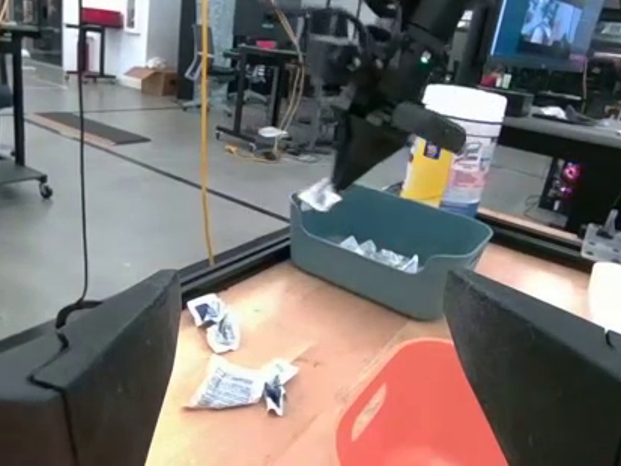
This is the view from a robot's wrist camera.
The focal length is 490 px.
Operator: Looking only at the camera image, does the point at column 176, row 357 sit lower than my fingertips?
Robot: yes
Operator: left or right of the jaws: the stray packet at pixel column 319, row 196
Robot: right
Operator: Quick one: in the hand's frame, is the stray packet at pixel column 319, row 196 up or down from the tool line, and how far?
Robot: down by 10.5 centimetres
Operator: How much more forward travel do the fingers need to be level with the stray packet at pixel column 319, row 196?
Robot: 35.8 centimetres
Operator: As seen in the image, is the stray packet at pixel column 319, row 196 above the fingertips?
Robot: yes
